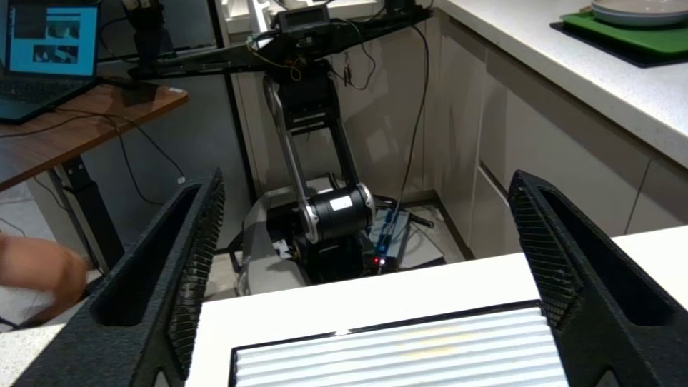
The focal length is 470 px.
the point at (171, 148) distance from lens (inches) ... 62.9
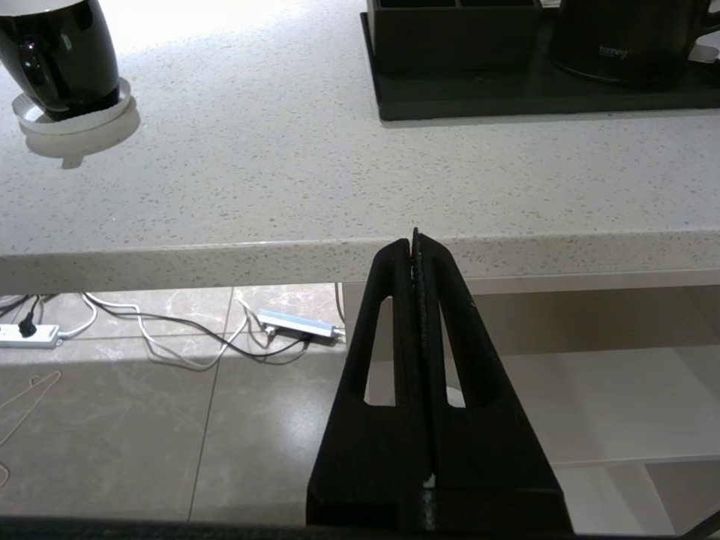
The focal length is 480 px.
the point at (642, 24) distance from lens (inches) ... 16.8
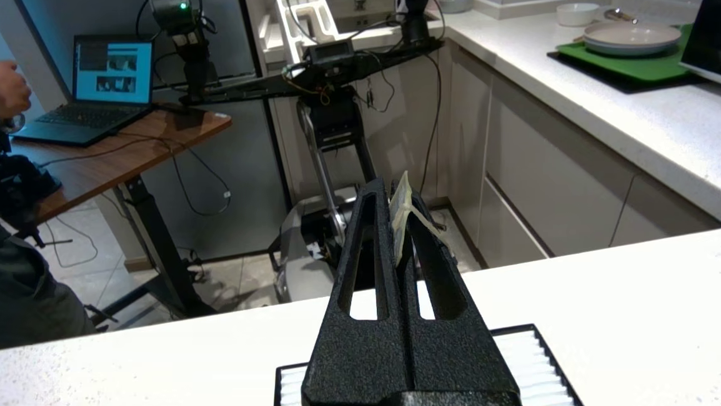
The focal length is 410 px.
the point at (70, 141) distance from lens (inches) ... 39.4
